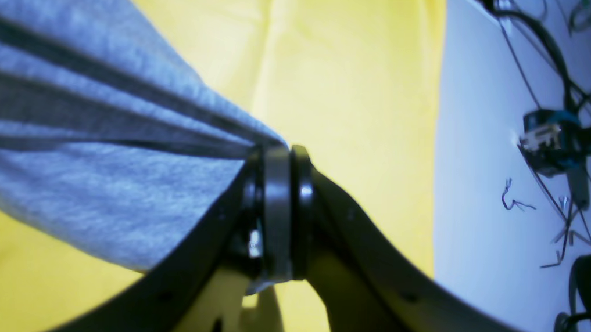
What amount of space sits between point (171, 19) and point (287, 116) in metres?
0.105

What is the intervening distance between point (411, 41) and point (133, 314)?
0.368 metres

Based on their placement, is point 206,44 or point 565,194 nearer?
point 206,44

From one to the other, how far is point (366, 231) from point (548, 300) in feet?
1.394

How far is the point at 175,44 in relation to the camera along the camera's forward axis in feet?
0.710

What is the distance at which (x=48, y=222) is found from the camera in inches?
5.46

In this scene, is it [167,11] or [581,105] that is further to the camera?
[581,105]

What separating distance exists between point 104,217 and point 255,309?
109 millimetres

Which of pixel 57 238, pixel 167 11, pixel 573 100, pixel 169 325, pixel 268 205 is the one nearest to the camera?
pixel 169 325

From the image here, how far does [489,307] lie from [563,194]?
9.29 inches

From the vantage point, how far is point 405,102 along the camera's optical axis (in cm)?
31.9

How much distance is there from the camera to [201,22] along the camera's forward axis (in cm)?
23.0

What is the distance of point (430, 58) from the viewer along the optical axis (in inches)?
14.08

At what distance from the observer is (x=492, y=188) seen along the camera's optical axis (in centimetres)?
36.3

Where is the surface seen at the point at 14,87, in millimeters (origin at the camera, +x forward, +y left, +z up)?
(130, 118, 33)

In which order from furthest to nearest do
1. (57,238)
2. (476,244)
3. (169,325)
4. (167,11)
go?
(476,244)
(167,11)
(57,238)
(169,325)

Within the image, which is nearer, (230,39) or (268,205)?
(268,205)

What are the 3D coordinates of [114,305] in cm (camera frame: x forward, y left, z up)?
(5.2, 3.1, -2.4)

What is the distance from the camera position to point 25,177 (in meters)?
0.137

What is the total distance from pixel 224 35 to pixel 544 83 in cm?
48.6

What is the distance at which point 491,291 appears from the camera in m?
0.323

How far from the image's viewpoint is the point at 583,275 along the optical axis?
1.366 ft

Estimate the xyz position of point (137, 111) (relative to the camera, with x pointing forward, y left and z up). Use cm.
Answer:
(14.3, 7.2, 2.5)
